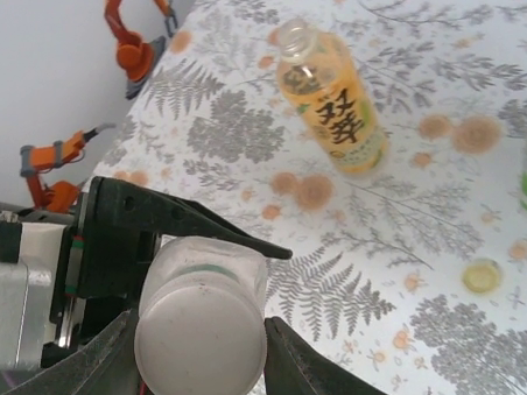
In real life, the one that is shorter in length out of the amber bottle and the yellow cap at column 480, row 275 is the yellow cap.
In terms of distance from the viewer, the white cap at column 199, row 336 is, compared with the amber bottle, closer.
If the amber bottle were picked up and set down at the white cap at column 199, row 336, it would have traveled across the image to the left.
Relative to the yellow cap at column 480, row 275, the white cap at column 199, row 336 in camera depth is closer.
Since the yellow cap at column 480, row 275 won't move, the amber bottle must go to the right in the image to meet it.
Considering only the image's vertical axis, the way the yellow cap at column 480, row 275 lies from the amber bottle is down.
The way the white cap at column 199, row 336 must go, vertically in the frame, to land at the amber bottle is up.
